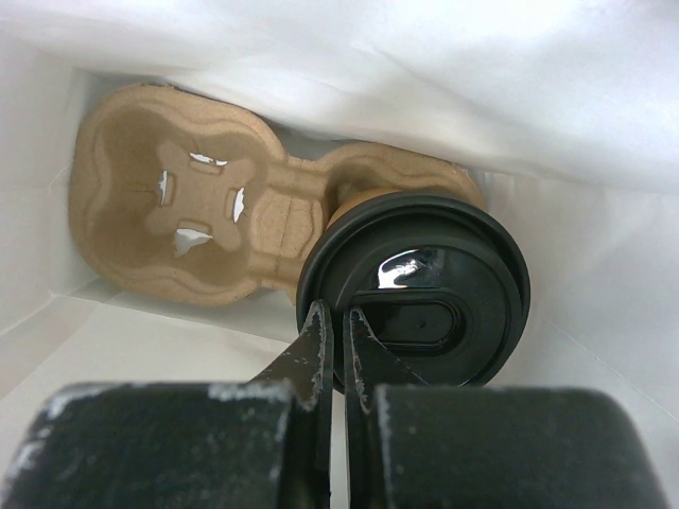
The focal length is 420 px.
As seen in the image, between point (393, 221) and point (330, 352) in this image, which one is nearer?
point (330, 352)

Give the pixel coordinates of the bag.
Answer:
[530, 106]

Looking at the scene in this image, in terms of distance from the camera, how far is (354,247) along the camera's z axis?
5.30 inches

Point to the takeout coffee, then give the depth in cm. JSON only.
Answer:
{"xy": [424, 286], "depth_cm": 13.6}

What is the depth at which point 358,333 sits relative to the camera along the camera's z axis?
0.11m

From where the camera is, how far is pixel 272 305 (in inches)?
9.89

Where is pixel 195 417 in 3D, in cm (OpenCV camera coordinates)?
(-1.2, 1.3, 3.3)

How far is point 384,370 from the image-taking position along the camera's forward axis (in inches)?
3.41

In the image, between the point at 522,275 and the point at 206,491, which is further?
the point at 522,275

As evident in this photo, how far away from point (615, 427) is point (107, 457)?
39 mm

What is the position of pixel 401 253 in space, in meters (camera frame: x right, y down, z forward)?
(0.018, -0.002, 0.133)

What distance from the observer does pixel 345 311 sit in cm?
13.4

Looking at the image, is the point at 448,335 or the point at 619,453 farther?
the point at 448,335

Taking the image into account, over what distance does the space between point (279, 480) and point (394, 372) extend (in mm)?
55

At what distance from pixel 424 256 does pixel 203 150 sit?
13.9 cm

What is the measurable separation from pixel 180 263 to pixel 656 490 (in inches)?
8.89

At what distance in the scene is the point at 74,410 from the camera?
3.3 centimetres

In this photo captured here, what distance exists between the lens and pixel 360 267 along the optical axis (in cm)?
13.0

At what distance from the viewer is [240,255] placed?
0.754 feet
